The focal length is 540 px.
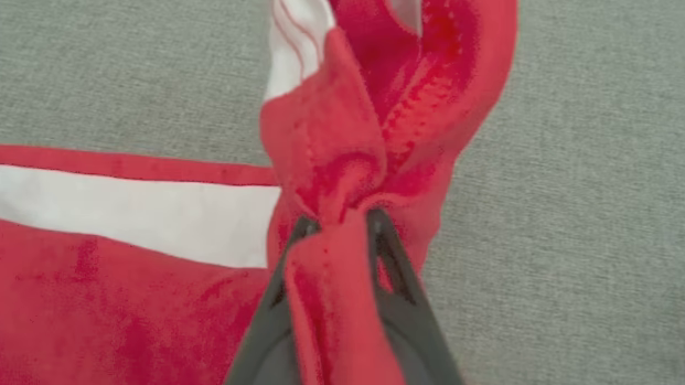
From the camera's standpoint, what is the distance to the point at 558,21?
0.269 metres

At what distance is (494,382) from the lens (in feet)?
0.639

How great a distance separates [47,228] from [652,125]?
24.7 centimetres

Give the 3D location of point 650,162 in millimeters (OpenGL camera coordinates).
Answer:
(131, 13, -237)

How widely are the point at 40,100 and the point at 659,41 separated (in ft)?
0.946

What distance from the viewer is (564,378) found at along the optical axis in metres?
0.198

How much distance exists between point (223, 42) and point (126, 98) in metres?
0.050

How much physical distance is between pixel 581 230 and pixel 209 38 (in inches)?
7.03

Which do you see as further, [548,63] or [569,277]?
[548,63]

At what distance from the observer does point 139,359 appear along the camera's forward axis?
0.499 feet

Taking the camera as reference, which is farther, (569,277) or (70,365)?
(569,277)

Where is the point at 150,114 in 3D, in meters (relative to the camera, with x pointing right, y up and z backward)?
(-0.080, 0.033, -0.222)

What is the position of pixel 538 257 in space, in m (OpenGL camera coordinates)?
(0.075, -0.025, -0.214)

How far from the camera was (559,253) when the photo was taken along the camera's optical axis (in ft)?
0.708

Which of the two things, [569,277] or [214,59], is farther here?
[214,59]

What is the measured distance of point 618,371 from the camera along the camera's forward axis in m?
0.201

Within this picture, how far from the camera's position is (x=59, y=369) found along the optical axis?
0.146 metres

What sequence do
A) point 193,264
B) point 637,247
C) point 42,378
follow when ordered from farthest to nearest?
point 637,247, point 193,264, point 42,378

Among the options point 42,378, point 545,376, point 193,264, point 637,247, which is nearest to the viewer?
point 42,378

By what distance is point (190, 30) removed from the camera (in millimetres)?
244

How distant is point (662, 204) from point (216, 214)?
18.1 centimetres

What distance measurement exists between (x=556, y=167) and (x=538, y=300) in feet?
0.191

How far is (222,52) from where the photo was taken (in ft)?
0.788
